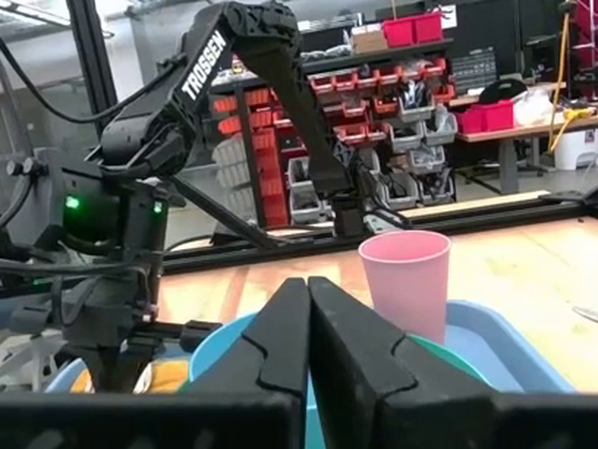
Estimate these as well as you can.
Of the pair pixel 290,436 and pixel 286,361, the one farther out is pixel 286,361.
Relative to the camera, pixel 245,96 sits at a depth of two hundred fifty-three centimetres.
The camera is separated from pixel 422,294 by forty-two centimetres.
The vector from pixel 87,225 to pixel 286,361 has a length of thirty-four centimetres.
